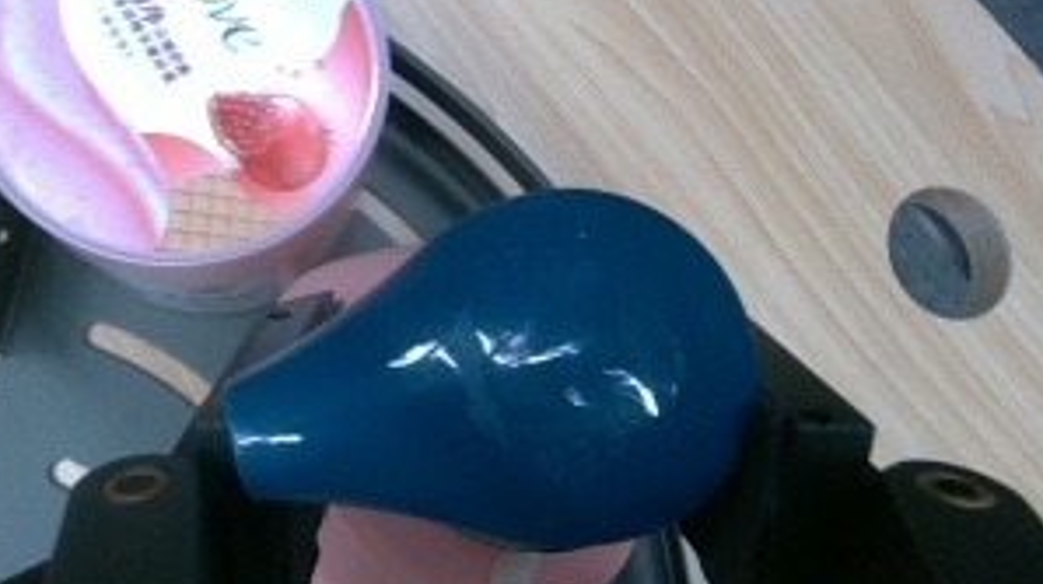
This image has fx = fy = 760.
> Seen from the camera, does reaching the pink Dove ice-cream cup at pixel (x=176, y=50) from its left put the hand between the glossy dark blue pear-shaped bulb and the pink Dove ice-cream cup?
No
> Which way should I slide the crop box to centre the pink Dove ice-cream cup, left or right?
Left
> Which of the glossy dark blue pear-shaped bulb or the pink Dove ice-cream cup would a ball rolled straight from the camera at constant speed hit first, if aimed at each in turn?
The glossy dark blue pear-shaped bulb
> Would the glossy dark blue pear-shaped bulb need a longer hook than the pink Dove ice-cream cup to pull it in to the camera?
No
